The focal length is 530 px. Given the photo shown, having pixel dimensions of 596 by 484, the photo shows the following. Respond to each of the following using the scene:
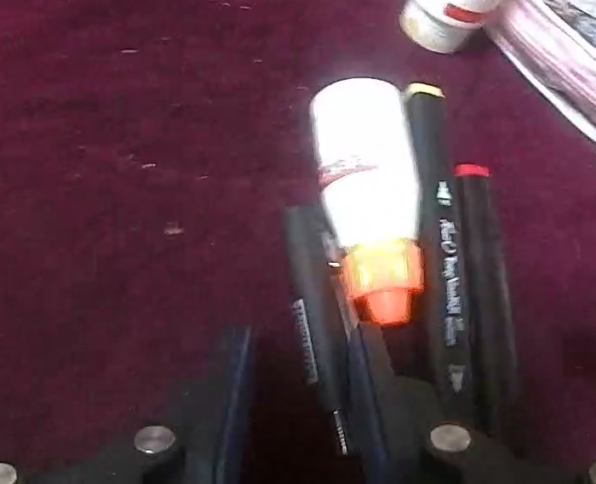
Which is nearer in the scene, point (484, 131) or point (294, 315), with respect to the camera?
point (294, 315)

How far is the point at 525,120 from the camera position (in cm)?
19.8

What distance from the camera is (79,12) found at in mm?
180

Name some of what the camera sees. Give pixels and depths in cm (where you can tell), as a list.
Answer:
- pink clear zip pouch (585, 55)
- orange cap (386, 279): 13.5 cm

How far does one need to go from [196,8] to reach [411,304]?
14.1cm

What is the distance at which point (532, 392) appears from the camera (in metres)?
0.147

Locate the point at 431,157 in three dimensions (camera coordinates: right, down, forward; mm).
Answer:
(39, -25, 150)

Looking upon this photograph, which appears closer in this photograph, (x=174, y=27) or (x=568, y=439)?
(x=568, y=439)

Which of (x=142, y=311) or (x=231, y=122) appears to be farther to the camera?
(x=231, y=122)

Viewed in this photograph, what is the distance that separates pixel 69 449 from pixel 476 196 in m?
0.136

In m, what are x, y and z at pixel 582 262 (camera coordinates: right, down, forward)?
(0.105, 0.009, 0.172)

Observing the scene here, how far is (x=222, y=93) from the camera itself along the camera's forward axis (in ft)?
0.572

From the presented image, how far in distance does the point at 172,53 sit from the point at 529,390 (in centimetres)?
16.8

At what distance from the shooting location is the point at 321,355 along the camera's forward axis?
131 mm

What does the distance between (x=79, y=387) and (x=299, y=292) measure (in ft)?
0.211

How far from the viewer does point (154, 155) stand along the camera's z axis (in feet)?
0.522

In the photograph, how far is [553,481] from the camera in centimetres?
7.0

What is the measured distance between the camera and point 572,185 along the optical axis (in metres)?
0.188
